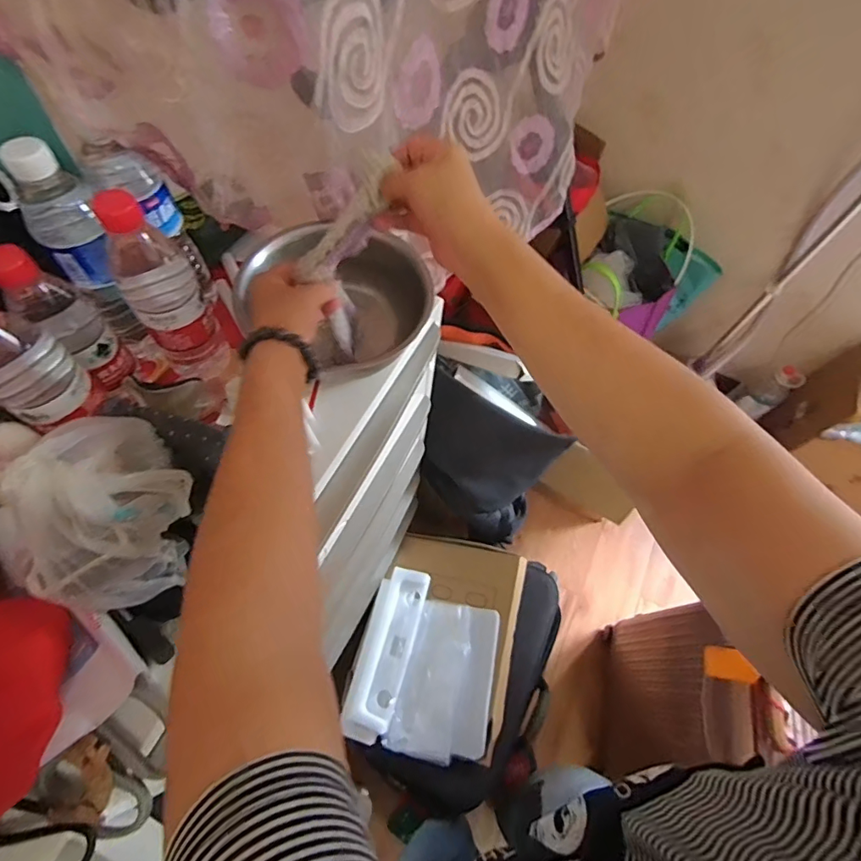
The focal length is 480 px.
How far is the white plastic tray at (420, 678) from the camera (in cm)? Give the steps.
Endpoints: (420, 571), (372, 746)
Actual span ≈ 38.9 cm
Apparent span = √((420 - 372)² + (746 - 571)²) = 181 px
Distance = focal length · actual span / apparent span = 480 · 38.9 / 181 = 103.2 cm
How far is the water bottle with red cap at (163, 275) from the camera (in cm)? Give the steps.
Endpoints: (98, 191), (225, 382)
Actual span ≈ 21.4 cm
Apparent span = √((225 - 98)² + (382 - 191)²) = 229 px
Distance = focal length · actual span / apparent span = 480 · 21.4 / 229 = 44.9 cm
